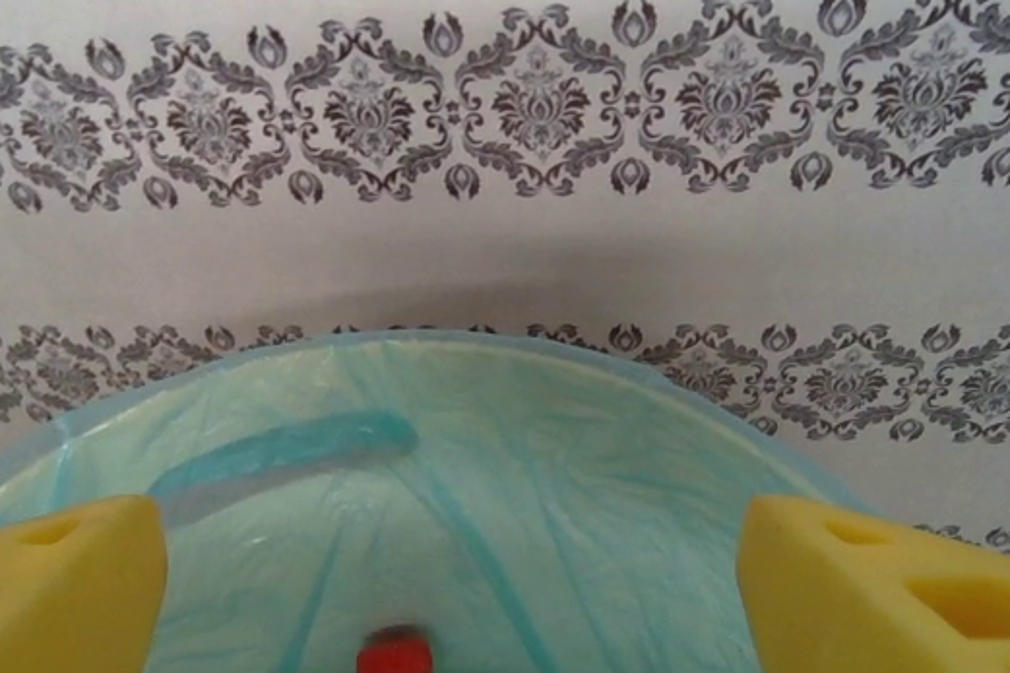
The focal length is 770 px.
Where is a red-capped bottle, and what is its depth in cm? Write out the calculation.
Pixel: (394, 662)
Endpoints: (357, 666), (433, 666)
Size in the image = 433 − 357 = 76 px
Actual size ≈ 3.0 cm
Distance from the camera = focal length × actual size / size in the image = 770 × 3.0 / 76 = 30.4 cm
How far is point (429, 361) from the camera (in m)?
0.229
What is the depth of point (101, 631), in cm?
7.9
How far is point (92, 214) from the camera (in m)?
0.308
